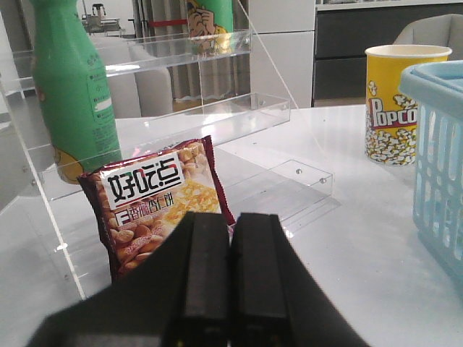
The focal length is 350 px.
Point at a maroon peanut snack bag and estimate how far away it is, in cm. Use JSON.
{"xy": [155, 203], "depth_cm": 37.0}
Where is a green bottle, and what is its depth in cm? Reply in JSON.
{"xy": [72, 87], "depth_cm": 33.5}
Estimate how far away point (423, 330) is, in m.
0.289
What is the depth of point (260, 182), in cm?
54.7
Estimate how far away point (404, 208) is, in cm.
45.1
